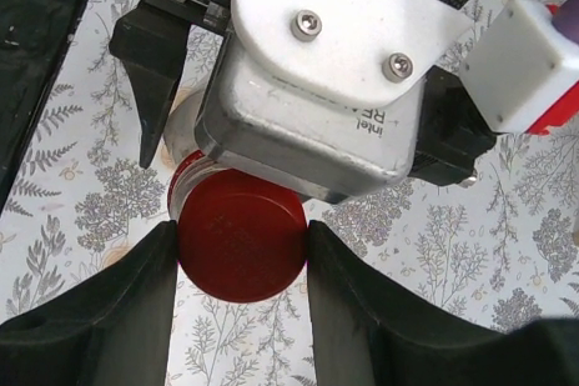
Can you tell me the distance from the gripper's fingers to the red cap at (241, 244)? Use a full sentence.
=> The red cap at (241, 244) sits 0.009 m from the gripper's fingertips.
